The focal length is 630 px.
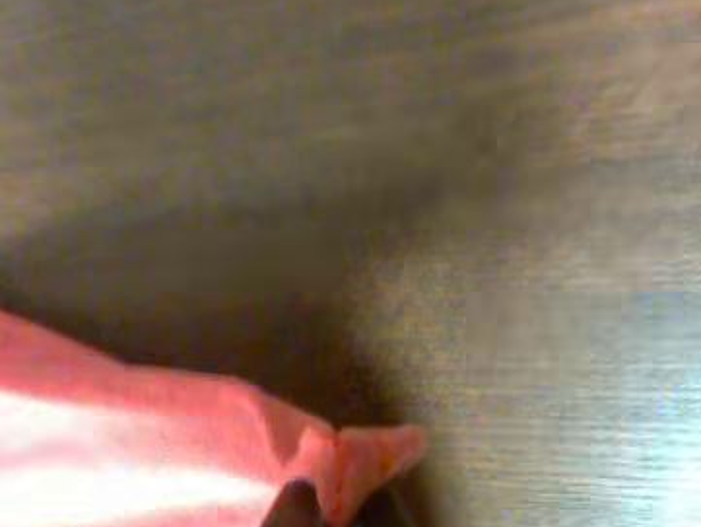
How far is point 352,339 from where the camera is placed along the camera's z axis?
136 mm

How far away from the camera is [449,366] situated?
130 millimetres

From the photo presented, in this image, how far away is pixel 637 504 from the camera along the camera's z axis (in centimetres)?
12.4

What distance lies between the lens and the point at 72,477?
152 millimetres

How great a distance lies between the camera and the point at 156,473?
0.474ft

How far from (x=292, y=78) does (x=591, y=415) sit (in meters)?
0.090

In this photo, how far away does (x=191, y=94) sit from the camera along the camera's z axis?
137 millimetres

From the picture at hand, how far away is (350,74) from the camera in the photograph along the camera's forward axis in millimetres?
125

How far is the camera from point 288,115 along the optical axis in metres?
0.131

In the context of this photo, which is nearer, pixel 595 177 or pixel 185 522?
pixel 595 177

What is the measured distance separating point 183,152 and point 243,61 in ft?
0.081

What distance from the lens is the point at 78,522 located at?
0.517 ft

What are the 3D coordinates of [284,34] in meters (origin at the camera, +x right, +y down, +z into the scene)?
(-0.014, -0.047, 0.128)

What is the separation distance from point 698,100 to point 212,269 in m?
0.102

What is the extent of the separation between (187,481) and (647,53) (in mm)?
128

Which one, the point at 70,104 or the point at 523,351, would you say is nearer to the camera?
the point at 523,351

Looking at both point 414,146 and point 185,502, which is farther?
point 185,502

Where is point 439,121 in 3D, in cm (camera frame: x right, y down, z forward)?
(1.7, -2.7, 12.2)

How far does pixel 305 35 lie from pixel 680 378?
9.7 cm

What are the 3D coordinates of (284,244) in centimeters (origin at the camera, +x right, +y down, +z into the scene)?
(-1.4, -0.4, 13.7)
